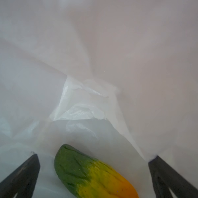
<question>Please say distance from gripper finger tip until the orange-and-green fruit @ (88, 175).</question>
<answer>Looks like 55 millimeters.</answer>
